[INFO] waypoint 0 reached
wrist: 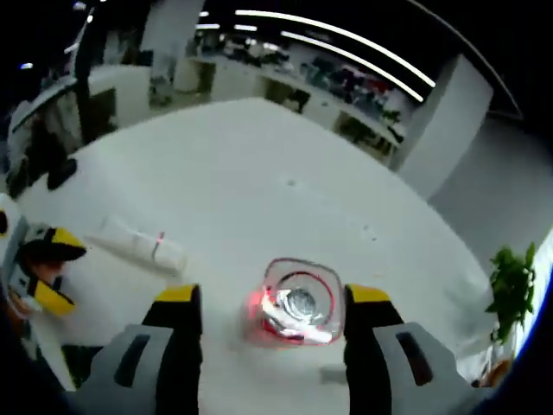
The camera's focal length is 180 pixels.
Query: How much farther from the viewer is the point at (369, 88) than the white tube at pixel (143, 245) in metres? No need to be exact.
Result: 2.78
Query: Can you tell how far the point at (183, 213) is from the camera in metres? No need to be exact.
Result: 0.26
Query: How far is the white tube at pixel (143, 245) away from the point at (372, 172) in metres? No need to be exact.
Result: 0.73
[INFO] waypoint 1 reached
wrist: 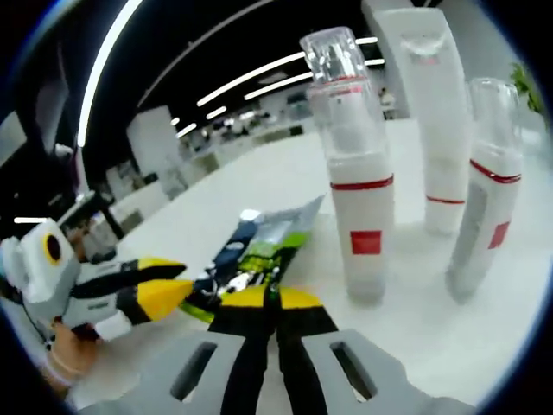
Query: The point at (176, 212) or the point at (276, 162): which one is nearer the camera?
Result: point at (176, 212)
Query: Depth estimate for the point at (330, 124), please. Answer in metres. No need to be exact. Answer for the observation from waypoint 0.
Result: 2.00
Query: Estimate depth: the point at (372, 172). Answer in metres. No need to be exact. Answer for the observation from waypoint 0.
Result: 0.63
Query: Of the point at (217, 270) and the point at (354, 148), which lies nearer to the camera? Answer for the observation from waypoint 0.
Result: point at (217, 270)
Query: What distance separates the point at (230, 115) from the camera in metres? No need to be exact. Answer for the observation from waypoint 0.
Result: 0.57
